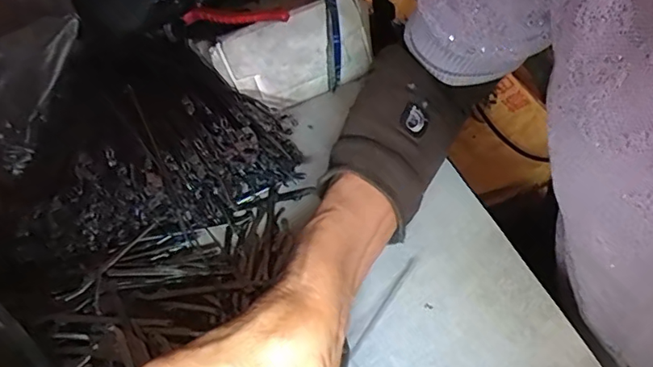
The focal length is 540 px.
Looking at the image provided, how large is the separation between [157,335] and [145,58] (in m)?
0.269

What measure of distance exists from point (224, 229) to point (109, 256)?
75 millimetres

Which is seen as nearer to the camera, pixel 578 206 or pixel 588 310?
pixel 578 206

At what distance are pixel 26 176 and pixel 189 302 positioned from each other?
0.186 metres

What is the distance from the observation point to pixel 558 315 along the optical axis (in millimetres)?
305

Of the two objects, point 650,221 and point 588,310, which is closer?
point 650,221

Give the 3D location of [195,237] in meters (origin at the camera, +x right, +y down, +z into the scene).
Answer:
(-0.089, 0.037, 0.391)

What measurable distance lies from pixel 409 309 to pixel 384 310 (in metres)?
0.015

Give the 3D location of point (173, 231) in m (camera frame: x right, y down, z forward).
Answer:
(-0.103, 0.032, 0.387)

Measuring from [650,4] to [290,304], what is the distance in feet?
0.606

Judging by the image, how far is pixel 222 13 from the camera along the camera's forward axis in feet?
1.403

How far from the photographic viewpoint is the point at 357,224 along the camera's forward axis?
0.283 m

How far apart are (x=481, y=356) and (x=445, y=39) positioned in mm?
182

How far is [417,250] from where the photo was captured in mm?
347

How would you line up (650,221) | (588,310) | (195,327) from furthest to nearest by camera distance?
(195,327), (588,310), (650,221)

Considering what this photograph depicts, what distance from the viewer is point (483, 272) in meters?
0.329

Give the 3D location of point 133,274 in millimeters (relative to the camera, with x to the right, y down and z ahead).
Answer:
(-120, 57, 362)

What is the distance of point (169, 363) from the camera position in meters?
0.229

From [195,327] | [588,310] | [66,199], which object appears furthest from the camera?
[66,199]

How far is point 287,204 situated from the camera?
1.300 feet

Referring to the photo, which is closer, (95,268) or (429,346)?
(429,346)

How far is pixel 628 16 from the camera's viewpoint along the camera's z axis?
187 millimetres

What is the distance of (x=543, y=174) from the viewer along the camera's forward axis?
0.609 meters
